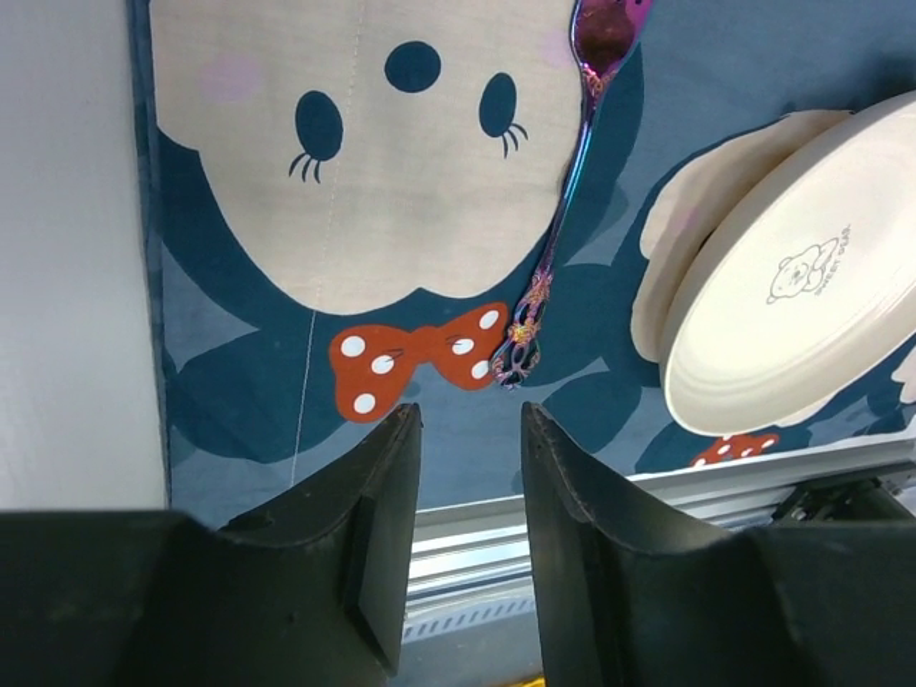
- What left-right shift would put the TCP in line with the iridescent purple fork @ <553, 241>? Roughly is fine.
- 3 centimetres to the right
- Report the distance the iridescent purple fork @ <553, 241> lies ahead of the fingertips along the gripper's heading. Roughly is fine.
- About 8 centimetres
